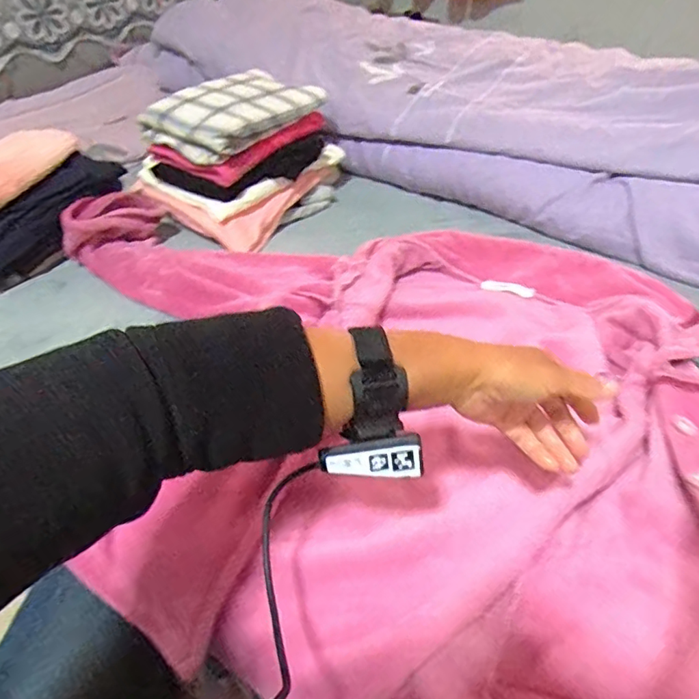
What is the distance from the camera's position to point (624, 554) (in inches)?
17.14

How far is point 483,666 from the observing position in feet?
1.285

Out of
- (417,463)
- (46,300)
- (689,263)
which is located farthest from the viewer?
(46,300)

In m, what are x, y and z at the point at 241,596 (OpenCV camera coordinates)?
(-0.091, 0.209, 0.458)

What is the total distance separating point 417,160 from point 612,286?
0.399 metres

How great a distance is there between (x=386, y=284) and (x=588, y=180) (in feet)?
1.191

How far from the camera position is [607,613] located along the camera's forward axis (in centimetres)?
40.5

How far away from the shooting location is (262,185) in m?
0.879

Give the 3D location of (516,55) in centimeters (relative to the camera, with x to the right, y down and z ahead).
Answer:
(31.9, -56.1, 103.5)

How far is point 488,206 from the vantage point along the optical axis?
0.889 metres

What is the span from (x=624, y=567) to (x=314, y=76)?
0.942 m

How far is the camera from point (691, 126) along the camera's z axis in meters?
0.806

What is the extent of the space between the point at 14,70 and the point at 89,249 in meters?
0.760

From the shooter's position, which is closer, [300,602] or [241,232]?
[300,602]

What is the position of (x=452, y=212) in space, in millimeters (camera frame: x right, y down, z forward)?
(172, -229, 906)

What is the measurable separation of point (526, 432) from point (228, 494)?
0.271m

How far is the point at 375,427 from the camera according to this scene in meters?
0.369

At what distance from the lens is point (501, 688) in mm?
383

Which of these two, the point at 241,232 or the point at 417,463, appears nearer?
the point at 417,463

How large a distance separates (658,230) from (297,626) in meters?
0.697

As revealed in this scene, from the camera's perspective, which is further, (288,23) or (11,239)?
(288,23)

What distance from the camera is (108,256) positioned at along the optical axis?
81.8 centimetres

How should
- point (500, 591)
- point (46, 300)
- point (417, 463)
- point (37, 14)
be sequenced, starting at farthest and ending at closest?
1. point (37, 14)
2. point (46, 300)
3. point (500, 591)
4. point (417, 463)
